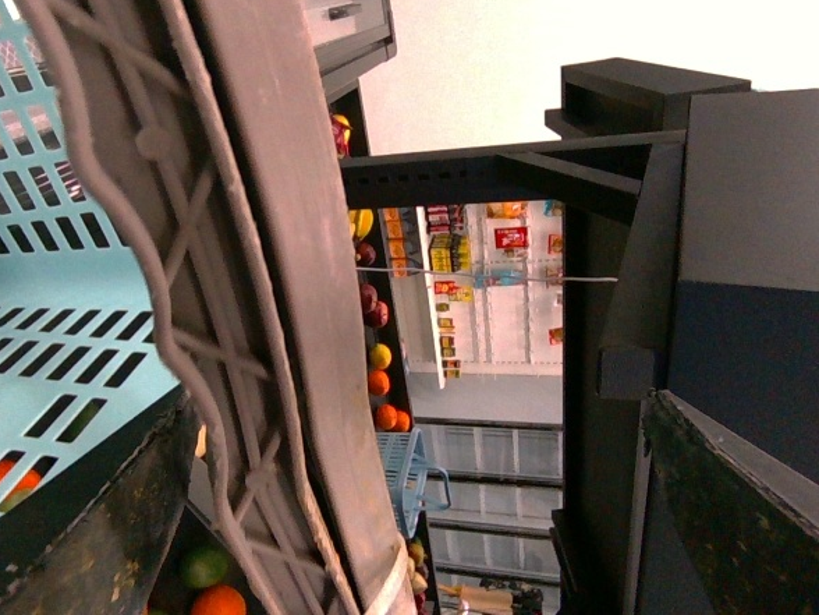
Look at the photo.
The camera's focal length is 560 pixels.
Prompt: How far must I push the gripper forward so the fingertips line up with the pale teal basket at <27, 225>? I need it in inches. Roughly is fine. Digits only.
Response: 8

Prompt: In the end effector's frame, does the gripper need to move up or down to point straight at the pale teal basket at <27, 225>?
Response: down

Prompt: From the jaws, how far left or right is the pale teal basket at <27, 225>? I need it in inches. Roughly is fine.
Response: 8 left

